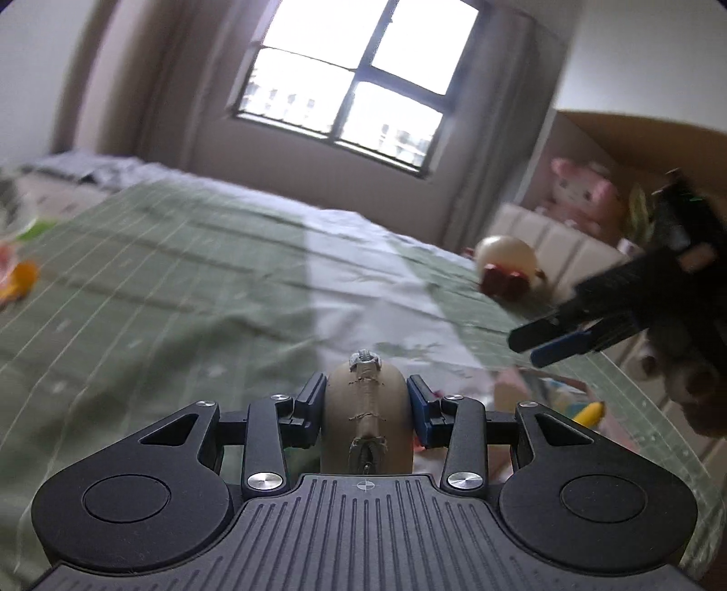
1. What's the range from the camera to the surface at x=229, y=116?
1.80 m
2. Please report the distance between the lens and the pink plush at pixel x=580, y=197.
1.26 m
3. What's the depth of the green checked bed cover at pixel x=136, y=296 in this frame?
0.38 m
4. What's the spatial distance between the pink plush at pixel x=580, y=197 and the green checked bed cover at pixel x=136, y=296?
1.62 m
